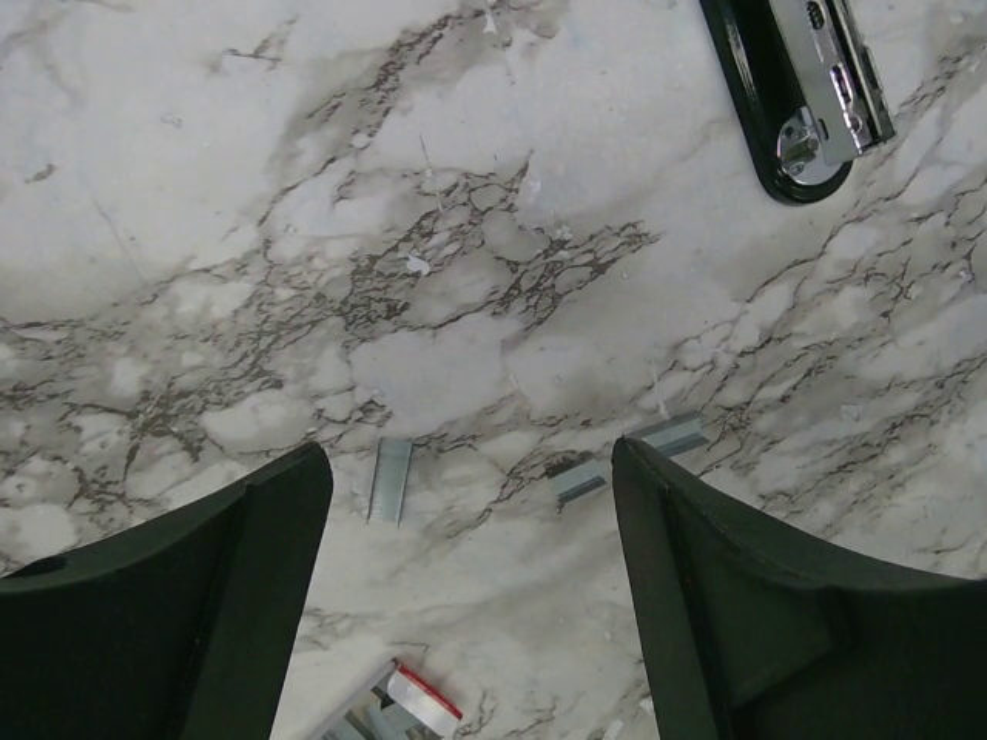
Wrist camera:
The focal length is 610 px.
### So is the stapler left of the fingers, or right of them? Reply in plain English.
Right, I think.

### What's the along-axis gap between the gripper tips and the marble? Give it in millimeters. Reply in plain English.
Around 102 mm forward.

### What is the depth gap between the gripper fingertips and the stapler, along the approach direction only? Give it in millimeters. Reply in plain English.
128 mm forward.

